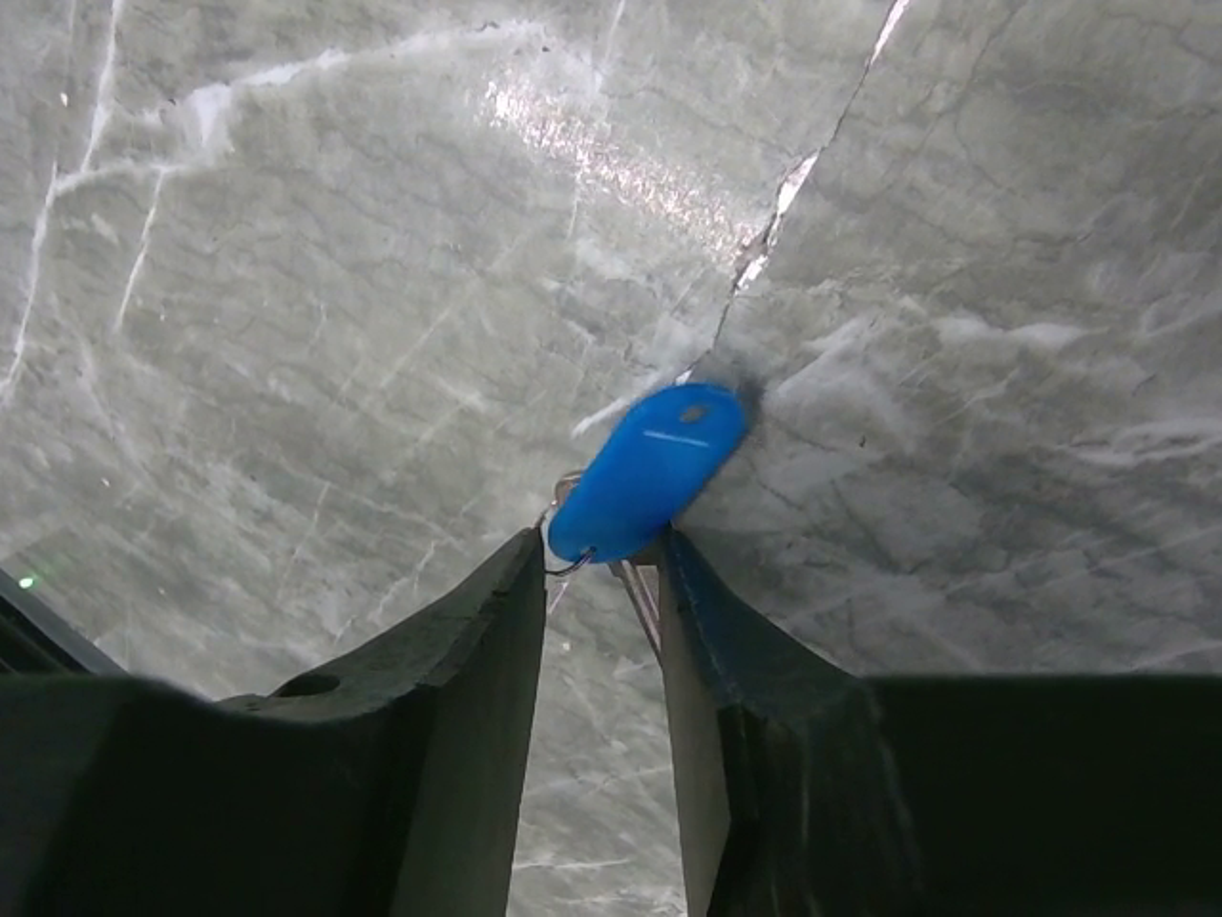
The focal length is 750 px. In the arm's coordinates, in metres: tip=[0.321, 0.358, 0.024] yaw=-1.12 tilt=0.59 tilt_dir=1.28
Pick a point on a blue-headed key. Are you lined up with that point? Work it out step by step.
Blue-headed key: pixel (673, 440)
Spot straight below the gripper: (598, 547)
Error right in the picture ~ 0.015 m
Error up in the picture ~ 0.027 m
Picture right, in the arm's axes = (cos(yaw), sin(yaw)) = (cos(-1.12), sin(-1.12)) = (0.436, -0.900)
Picture up, in the arm's axes = (-sin(yaw), cos(yaw)) = (0.900, 0.436)
Move = error right * picture right + error up * picture up = 0.015 * (0.436, -0.900) + 0.027 * (0.900, 0.436) = (0.031, -0.002) m
Goal = tip + move = (0.321, 0.358) + (0.031, -0.002) = (0.352, 0.356) m
Length of the move = sqrt(0.031**2 + (-0.002)**2) = 0.031 m
Lined up (within 0.02 m)? 0.031 >= 0.02, so no
